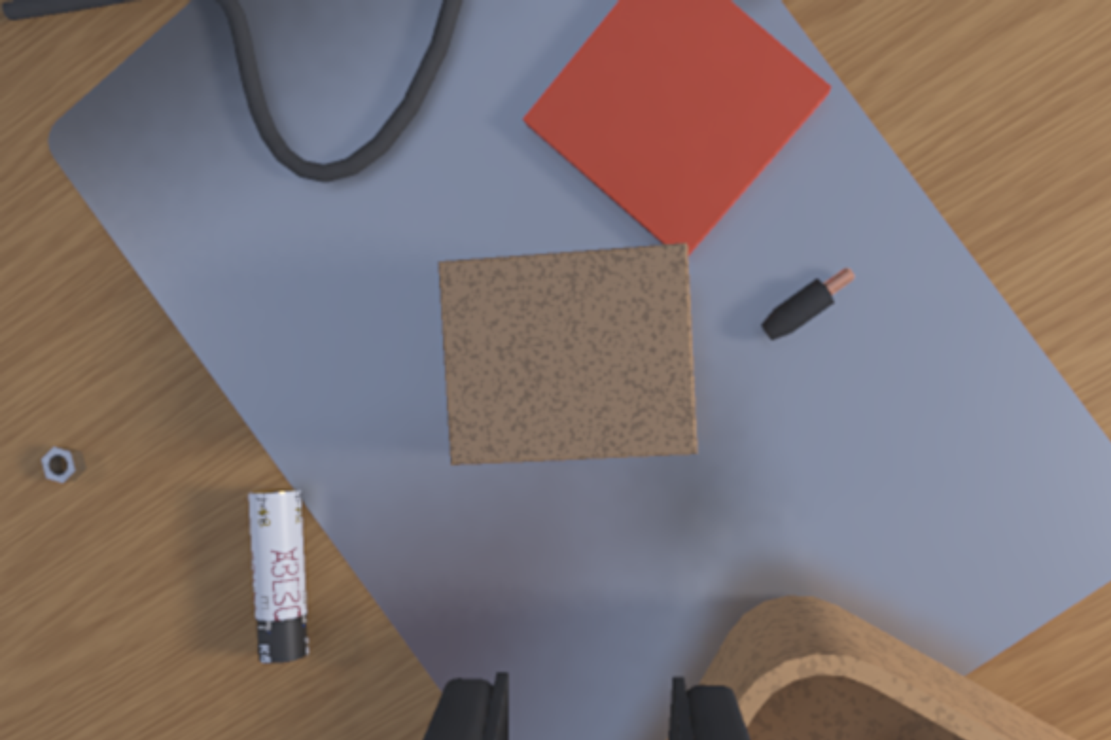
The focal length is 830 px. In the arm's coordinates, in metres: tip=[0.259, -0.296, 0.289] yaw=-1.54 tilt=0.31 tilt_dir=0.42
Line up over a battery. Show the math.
Battery: pixel (279, 576)
Spot straight below the gripper: (662, 510)
Error right in the picture ≈ -0.143 m
Error up in the picture ≈ -0.030 m
Picture right, in the arm's axes = (cos(yaw), sin(yaw)) = (cos(-1.54), sin(-1.54)) = (0.031, -1.000)
Picture up, in the arm's axes = (-sin(yaw), cos(yaw)) = (1.000, 0.031)
Move = error right × picture right + error up × picture up = -0.143 × (0.031, -1.000) + (-0.030) × (1.000, 0.031) = (-0.034, 0.142) m
New position = tip + move = (0.259, -0.296) + (-0.034, 0.142) = (0.225, -0.154) m
Length of the move = √((-0.034)² + 0.142²) = 0.146 m
Lined up before the move (within 0.02 m)? 0.146 ≥ 0.02, so no
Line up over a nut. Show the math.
Nut: pixel (55, 466)
Spot straight below the gripper: (662, 510)
Error right in the picture ≈ -0.246 m
Error up in the picture ≈ 0.007 m
Picture right, in the arm's axes = (cos(yaw), sin(yaw)) = (cos(-1.54), sin(-1.54)) = (0.031, -1.000)
Picture up, in the arm's axes = (-sin(yaw), cos(yaw)) = (1.000, 0.031)
Move = error right × picture right + error up × picture up = -0.246 × (0.031, -1.000) + 0.007 × (1.000, 0.031) = (-0.001, 0.246) m
New position = tip + move = (0.259, -0.296) + (-0.001, 0.246) = (0.258, -0.050) m
Length of the move = √((-0.001)² + 0.246²) = 0.246 m
Lined up before the move (within 0.02 m)? 0.246 ≥ 0.02, so no
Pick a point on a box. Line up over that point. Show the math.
Box: pixel (568, 354)
Spot straight below the gripper: (662, 510)
Error right in the picture ≈ -0.027 m
Error up in the picture ≈ 0.054 m
Picture right, in the arm's axes = (cos(yaw), sin(yaw)) = (cos(-1.54), sin(-1.54)) = (0.031, -1.000)
Picture up, in the arm's axes = (-sin(yaw), cos(yaw)) = (1.000, 0.031)
Move = error right × picture right + error up × picture up = -0.027 × (0.031, -1.000) + 0.054 × (1.000, 0.031) = (0.053, 0.029) m
New position = tip + move = (0.259, -0.296) + (0.053, 0.029) = (0.312, -0.267) m
Length of the move = √(0.053² + 0.029²) = 0.060 m
Lined up before the move (within 0.02 m)? 0.060 ≥ 0.02, so no
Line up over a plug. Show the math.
Plug: pixel (805, 305)
Spot straight below the gripper: (662, 510)
Error right in the picture ≈ 0.047 m
Error up in the picture ≈ 0.077 m
Picture right, in the arm's axes = (cos(yaw), sin(yaw)) = (cos(-1.54), sin(-1.54)) = (0.031, -1.000)
Picture up, in the arm's axes = (-sin(yaw), cos(yaw)) = (1.000, 0.031)
Move = error right × picture right + error up × picture up = 0.047 × (0.031, -1.000) + 0.077 × (1.000, 0.031) = (0.078, -0.045) m
New position = tip + move = (0.259, -0.296) + (0.078, -0.045) = (0.337, -0.341) m
Length of the move = √(0.078² + (-0.045)²) = 0.090 m
Lined up before the move (within 0.02 m)? 0.090 ≥ 0.02, so no
